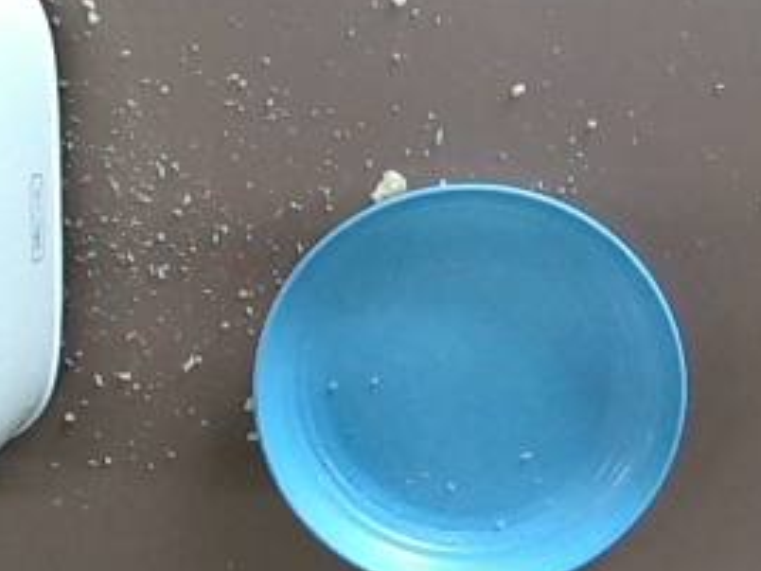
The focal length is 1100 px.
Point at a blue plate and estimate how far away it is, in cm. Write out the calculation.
Pixel: (469, 379)
Edge pixels: (322, 242), (617, 538)
Apparent size = sqrt((617 - 322)^2 + (538 - 242)^2) = 418 px
Actual size: about 19.6 cm
Distance from the camera = focal length * actual size / apparent size = 1100 * 19.6 / 418 = 51.6 cm
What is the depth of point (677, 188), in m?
0.509
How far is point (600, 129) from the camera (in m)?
0.503
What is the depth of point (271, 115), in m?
0.500
